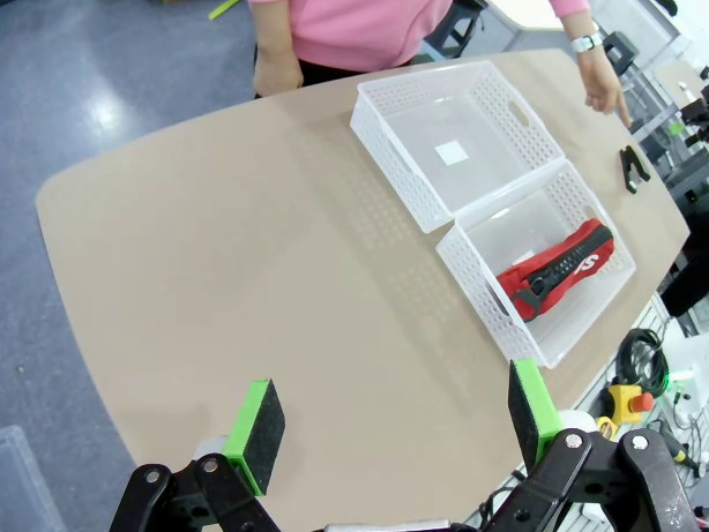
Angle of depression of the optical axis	62°
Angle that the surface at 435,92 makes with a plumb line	11°
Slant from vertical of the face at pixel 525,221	89°
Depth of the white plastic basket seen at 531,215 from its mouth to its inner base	7.2 centimetres
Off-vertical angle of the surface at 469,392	90°
